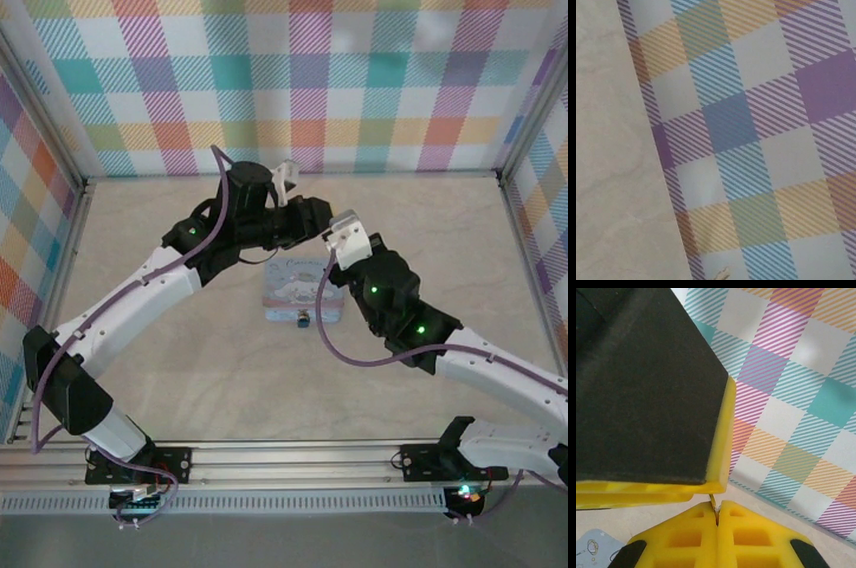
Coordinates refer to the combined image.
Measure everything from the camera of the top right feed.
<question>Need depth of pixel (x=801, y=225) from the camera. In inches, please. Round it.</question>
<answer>About 25 inches.</answer>
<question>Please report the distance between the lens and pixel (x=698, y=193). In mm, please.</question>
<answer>About 725 millimeters.</answer>
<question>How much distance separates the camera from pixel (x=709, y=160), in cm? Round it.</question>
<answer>About 71 centimeters.</answer>
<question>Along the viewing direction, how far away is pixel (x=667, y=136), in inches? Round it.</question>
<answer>About 29 inches.</answer>
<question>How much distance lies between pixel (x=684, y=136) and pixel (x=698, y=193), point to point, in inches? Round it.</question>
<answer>About 4 inches.</answer>
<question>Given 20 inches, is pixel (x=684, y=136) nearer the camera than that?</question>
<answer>No.</answer>
